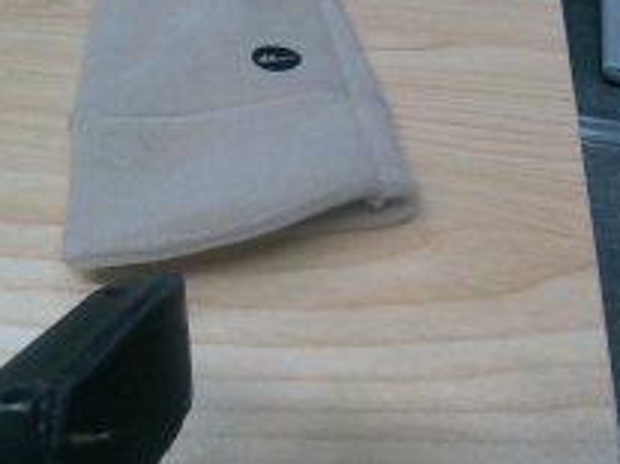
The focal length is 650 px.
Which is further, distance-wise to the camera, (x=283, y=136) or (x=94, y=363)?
(x=283, y=136)

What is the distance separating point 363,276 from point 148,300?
0.078 m

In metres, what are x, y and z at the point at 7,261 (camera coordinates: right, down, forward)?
(-0.072, 0.008, 0.166)

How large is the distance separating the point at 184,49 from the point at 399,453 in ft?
0.462

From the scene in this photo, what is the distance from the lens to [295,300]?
6.02 inches

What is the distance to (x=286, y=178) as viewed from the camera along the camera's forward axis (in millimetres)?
165

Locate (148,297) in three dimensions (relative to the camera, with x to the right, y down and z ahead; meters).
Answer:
(-0.021, 0.009, 0.088)

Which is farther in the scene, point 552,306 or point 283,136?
point 283,136

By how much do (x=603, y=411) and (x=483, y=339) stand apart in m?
0.030

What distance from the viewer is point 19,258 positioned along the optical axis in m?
0.166

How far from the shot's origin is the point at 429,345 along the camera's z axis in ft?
0.466

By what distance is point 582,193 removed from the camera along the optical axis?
17.7 cm

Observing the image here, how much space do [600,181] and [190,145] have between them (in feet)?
3.674

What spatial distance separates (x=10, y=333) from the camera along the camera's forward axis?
15.0cm

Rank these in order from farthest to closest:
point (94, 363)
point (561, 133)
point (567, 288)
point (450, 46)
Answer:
point (450, 46) > point (561, 133) > point (567, 288) > point (94, 363)

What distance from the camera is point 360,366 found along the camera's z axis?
0.139 metres

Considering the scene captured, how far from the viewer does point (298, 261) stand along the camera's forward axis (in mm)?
162

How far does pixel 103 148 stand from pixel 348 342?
86mm

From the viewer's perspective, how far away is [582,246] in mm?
163

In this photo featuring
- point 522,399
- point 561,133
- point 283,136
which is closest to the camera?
point 522,399

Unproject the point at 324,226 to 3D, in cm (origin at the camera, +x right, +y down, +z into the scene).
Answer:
(0.4, -0.1, 17.0)
